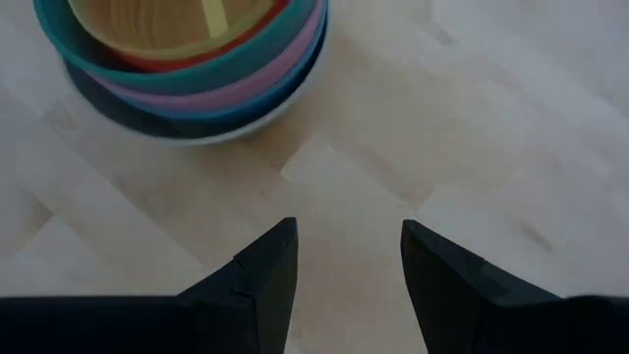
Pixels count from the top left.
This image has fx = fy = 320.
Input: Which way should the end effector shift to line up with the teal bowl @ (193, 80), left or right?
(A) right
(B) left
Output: (B)
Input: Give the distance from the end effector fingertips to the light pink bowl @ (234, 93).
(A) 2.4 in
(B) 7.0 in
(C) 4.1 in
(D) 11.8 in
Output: (C)
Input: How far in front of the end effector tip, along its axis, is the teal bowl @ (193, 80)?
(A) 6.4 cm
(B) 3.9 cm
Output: (A)
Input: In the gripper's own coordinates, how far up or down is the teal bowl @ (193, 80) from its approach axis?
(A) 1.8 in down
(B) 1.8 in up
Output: (B)
